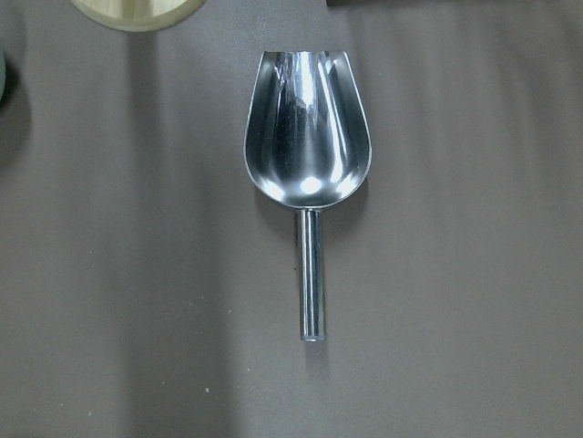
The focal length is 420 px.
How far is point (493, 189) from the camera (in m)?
0.36
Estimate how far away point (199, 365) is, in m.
0.35
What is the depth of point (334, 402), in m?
0.34
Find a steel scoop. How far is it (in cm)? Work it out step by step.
Location: (309, 155)
Edge pixels: (307, 51), (307, 340)
Apparent size = 340 - 51 = 289 px
Physical size ≈ 23.1 cm
Distance = focal length × physical size / apparent size = 420 × 23.1 / 289 = 33.6 cm
